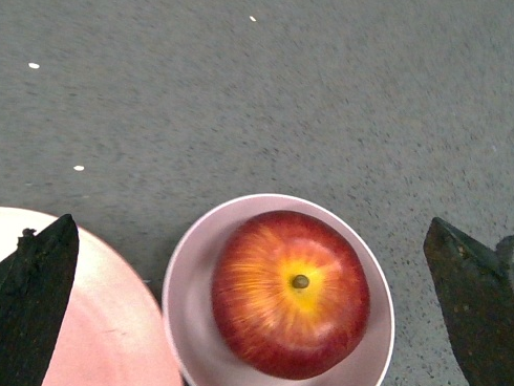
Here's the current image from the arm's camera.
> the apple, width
76 mm
